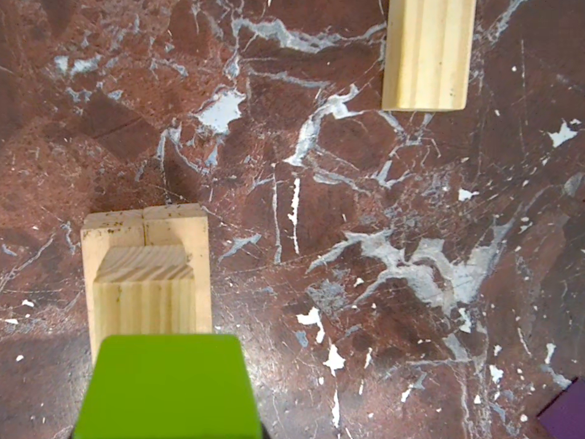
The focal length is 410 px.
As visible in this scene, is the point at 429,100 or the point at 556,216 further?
the point at 556,216

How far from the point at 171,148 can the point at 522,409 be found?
21.7 centimetres

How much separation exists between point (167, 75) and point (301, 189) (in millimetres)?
77

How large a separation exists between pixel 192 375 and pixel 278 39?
0.15 m

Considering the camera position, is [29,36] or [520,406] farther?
[520,406]

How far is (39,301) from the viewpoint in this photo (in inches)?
6.66

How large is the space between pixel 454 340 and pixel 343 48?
0.468ft

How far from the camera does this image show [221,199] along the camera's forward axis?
18.7cm

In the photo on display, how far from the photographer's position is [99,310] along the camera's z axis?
10.9 cm

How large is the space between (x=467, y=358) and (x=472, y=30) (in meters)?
0.14

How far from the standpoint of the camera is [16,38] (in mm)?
149

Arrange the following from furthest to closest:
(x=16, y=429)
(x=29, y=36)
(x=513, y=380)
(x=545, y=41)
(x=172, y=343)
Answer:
(x=513, y=380), (x=545, y=41), (x=16, y=429), (x=29, y=36), (x=172, y=343)

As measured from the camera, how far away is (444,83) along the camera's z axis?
0.19 meters

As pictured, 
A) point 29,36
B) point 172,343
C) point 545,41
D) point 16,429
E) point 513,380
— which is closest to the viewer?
point 172,343

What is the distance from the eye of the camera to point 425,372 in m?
0.23

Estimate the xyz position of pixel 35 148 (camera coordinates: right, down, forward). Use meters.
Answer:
(-0.111, -0.029, 0.158)

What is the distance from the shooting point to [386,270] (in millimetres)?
216

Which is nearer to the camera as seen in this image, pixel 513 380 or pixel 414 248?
pixel 414 248

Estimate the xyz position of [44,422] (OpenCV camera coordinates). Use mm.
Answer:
(-119, 93, 179)

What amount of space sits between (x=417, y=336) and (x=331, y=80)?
123mm

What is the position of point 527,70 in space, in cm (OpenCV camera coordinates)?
(10.0, -6.3, 21.9)

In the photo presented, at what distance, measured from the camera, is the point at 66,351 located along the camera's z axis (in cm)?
17.7

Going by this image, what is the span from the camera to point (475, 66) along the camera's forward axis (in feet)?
0.69
